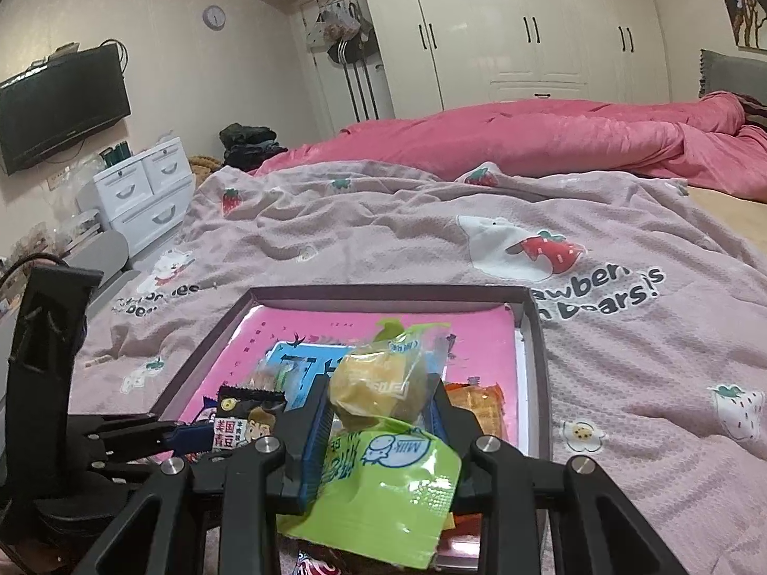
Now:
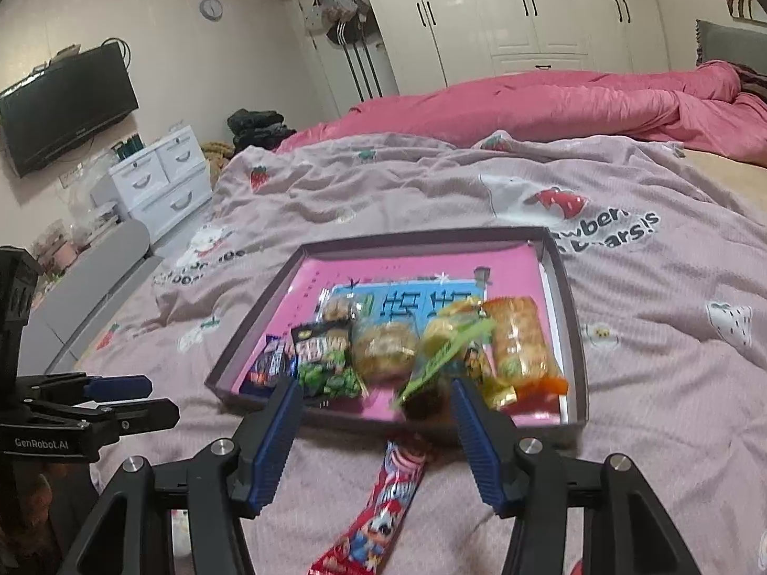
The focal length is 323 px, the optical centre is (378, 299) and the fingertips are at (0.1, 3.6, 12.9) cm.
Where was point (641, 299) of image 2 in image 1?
[636, 385]
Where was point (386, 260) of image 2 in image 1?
[338, 315]
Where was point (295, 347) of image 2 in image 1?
[215, 421]
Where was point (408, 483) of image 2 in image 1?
out of view
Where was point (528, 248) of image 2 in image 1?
[504, 312]
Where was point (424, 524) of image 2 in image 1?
out of view
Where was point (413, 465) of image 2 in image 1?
out of view
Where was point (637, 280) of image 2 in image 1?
[633, 360]
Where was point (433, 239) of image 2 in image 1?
[393, 294]
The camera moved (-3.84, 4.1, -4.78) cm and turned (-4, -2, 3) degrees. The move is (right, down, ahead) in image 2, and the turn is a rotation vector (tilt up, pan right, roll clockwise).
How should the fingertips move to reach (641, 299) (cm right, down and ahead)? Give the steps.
In image 1: (636, 385)
Lens distortion: too large to triangulate
Depth by eye ~ 21.9 cm
Right of the camera ~ 23.8 cm
Down from the camera ~ 0.0 cm
Offset = (right, down, depth) - fingertips = (23.8, 0.0, 21.9) - (0.1, 3.6, 12.9) = (23.7, -3.6, 9.0) cm
Would closing now pinch that exact spot? no
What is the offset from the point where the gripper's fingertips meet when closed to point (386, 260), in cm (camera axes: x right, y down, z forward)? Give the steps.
In image 1: (338, 315)
Lens distortion: small
Corrected for the turn = (338, 315) rotated by (4, 2, -3) degrees = (350, 294)
Disparity in x = 350 - 386 = -36 px
Pixels from centre = 350 - 378 = -28 px
Depth = (focal length * move right - pixels from centre * move ahead) / disparity = (323 * (-3.84) - (-28) * (-4.78)) / (-36) = (-1240.32 - 133.84) / (-36) = -1374.16 / (-36) = 38.2 cm
Right of the camera = (x - centre x) * depth / focal length = (386 - 378) * 38.2 / 323 = 0.9 cm
Down from the camera = (y - centre y) * depth / focal length = (260 - 299) * 38.2 / 323 = -4.6 cm
Offset = (right, down, depth) - fingertips = (0.9, -4.6, 38.2) - (0.1, 3.6, 12.9) = (0.8, -8.2, 25.3) cm
Would closing now pinch that exact spot? no
